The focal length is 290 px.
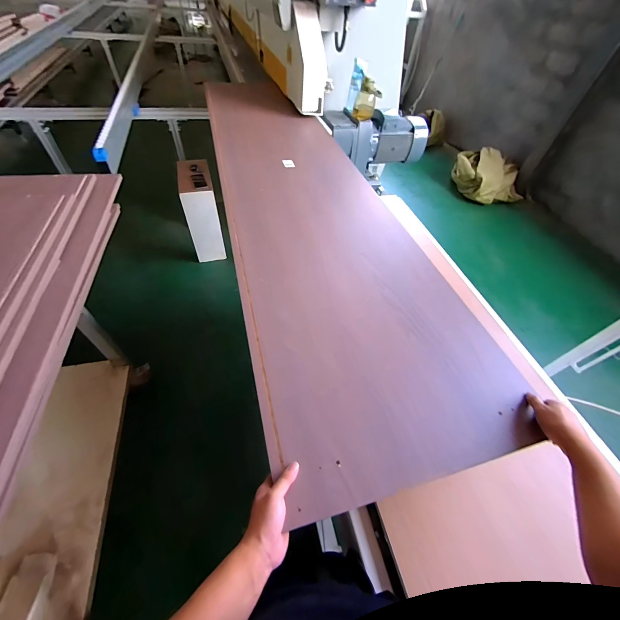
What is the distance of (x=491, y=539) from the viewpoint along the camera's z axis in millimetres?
548

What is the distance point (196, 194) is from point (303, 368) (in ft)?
5.057

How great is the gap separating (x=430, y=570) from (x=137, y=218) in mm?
2422

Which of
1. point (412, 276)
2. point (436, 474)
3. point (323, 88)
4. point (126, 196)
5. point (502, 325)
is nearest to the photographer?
point (436, 474)

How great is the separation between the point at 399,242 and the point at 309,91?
1087mm

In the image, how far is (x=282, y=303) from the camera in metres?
0.695

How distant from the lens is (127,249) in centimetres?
200.1

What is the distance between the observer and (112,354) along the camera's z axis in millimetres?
1327

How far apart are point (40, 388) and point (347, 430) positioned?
658mm

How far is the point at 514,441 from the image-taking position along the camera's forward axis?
0.536m

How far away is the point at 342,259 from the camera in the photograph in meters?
0.820

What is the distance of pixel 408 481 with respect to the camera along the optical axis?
19.17 inches

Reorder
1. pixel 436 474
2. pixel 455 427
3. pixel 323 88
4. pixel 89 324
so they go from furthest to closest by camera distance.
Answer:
pixel 323 88, pixel 89 324, pixel 455 427, pixel 436 474

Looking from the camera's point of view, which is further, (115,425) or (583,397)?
(583,397)

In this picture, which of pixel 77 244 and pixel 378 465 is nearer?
pixel 378 465

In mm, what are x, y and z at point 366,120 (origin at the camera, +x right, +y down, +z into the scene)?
(311, -1046, 1578)

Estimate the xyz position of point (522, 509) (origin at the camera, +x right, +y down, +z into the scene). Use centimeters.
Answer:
(43.2, 40.5, 58.2)

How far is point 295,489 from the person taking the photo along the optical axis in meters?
0.461

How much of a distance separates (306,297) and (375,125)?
1.428m

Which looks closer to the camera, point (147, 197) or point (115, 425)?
point (115, 425)

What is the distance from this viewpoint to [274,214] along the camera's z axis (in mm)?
937

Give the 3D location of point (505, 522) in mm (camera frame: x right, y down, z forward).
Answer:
(385, 419, 565)

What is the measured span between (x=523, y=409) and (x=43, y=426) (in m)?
1.719
